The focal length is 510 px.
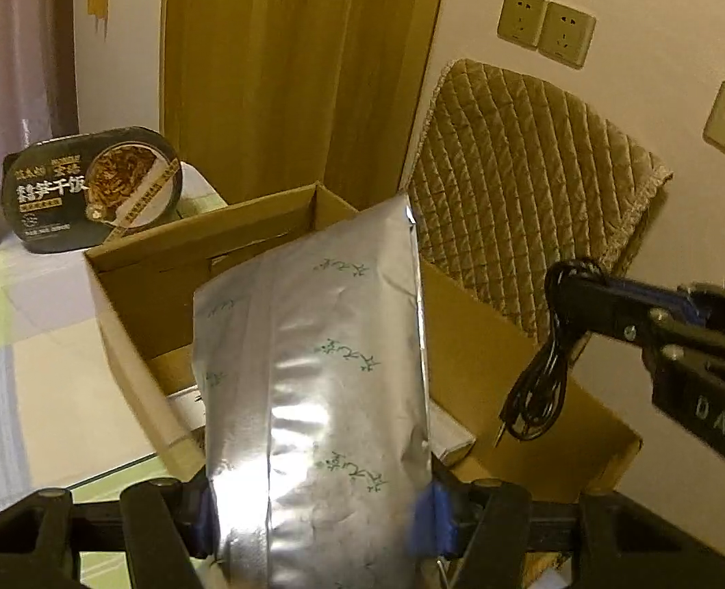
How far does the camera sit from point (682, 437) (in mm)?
691

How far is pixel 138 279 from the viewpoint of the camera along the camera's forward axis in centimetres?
36.5

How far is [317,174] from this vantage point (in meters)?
0.916

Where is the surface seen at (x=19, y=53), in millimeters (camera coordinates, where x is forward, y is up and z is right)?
(1024, 672, -893)

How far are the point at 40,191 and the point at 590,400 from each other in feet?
1.826

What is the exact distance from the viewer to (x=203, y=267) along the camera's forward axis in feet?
1.323

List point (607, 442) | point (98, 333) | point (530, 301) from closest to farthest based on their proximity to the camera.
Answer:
point (607, 442)
point (98, 333)
point (530, 301)

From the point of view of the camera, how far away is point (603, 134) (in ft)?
2.067

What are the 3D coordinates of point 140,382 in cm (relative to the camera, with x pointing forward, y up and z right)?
(27.6, -5.0, -13.0)

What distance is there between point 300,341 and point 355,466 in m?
0.036

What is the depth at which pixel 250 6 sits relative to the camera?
63.2 centimetres

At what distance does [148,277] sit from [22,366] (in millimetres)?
161

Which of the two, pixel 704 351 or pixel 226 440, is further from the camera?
pixel 704 351

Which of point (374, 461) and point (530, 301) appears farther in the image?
point (530, 301)

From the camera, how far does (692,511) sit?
0.690 metres

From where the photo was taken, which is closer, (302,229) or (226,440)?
(226,440)

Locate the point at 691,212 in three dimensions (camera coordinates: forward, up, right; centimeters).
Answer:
(60.6, 12.3, 46.4)

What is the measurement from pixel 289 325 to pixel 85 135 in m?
0.478

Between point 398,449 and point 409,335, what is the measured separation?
0.031 meters

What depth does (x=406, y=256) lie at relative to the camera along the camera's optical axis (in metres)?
0.149

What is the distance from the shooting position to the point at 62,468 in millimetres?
322

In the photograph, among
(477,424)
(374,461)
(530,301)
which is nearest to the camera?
(374,461)

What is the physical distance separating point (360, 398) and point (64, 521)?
0.074m
